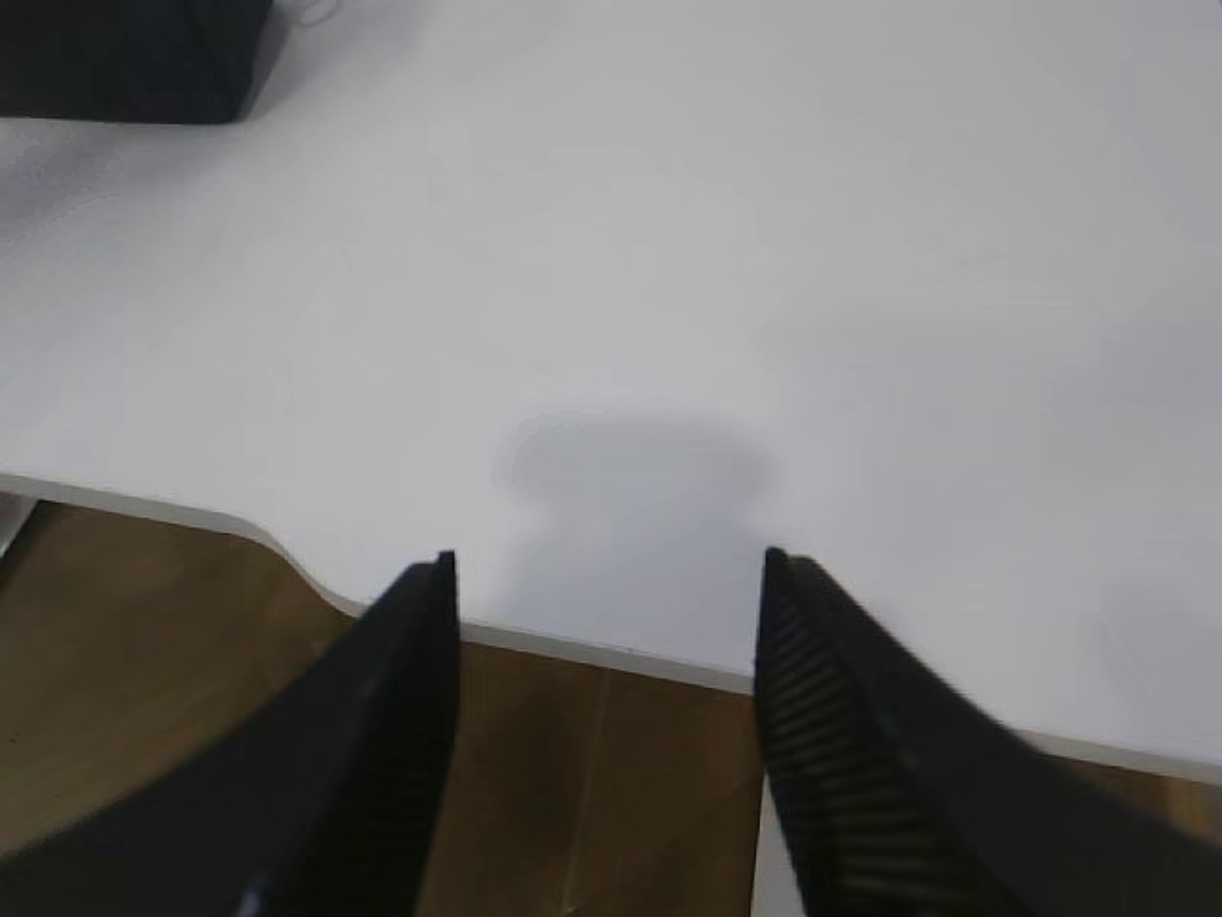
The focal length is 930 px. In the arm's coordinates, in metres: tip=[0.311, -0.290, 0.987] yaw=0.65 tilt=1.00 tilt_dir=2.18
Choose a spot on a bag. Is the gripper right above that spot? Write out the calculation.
Bag: at (132, 60)
Spot straight below the gripper: (556, 858)
Error right in the picture ≈ -0.208 m
Error up in the picture ≈ 0.349 m
Picture right, in the arm's axes = (cos(yaw), sin(yaw)) = (cos(0.65), sin(0.65)) = (0.796, 0.605)
Picture up, in the arm's axes = (-sin(yaw), cos(yaw)) = (-0.605, 0.796)
Move = error right × picture right + error up × picture up = -0.208 × (0.796, 0.605) + 0.349 × (-0.605, 0.796) = (-0.377, 0.152) m
New position = tip + move = (0.311, -0.290) + (-0.377, 0.152) = (-0.066, -0.138) m
Length of the move = √((-0.377)² + 0.152²) = 0.406 m
Lined up (within 0.02 m)? 0.406 ≥ 0.02, so no
